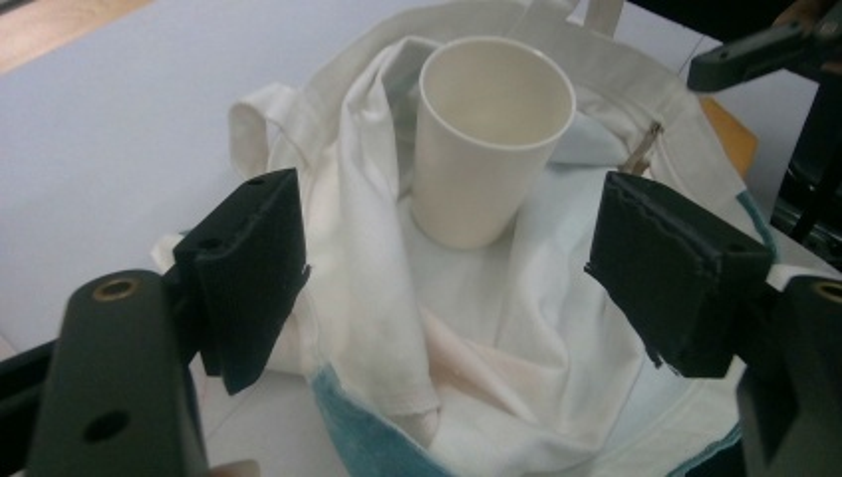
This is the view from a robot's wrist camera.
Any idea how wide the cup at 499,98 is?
Best guess: 6.7 cm.
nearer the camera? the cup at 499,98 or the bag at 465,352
The bag is nearer.
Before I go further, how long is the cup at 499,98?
My estimate is 11.4 cm.
